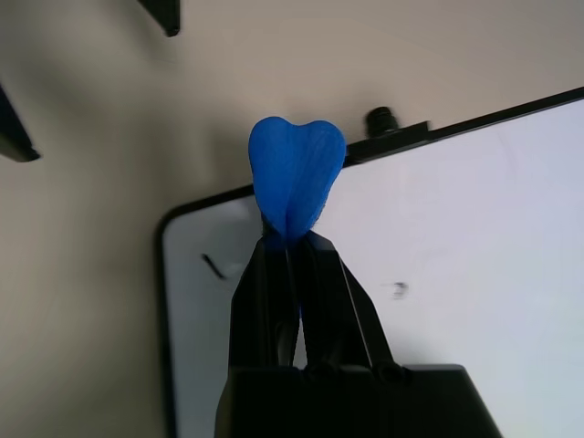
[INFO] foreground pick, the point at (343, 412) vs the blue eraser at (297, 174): point at (343, 412)
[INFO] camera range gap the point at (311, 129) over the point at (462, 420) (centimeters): 6.1
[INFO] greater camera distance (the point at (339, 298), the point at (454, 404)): point at (339, 298)
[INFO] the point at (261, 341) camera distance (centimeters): 7.5
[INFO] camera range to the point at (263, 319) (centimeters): 8.0
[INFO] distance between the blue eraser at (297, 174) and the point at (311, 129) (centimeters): 1.6
